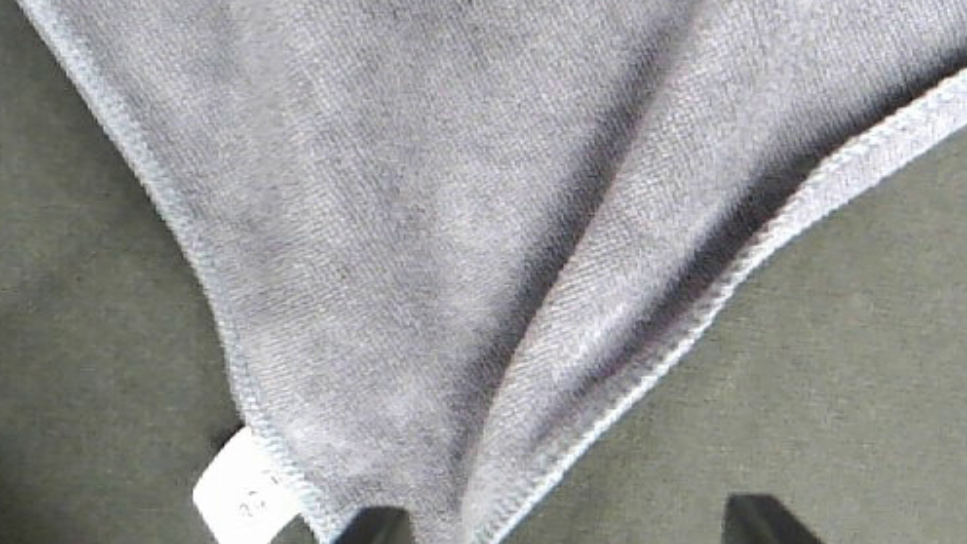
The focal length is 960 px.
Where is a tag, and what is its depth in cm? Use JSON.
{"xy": [242, 504], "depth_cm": 21.9}
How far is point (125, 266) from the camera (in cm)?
20.9
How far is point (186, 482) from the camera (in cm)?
22.4
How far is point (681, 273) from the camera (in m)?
0.220
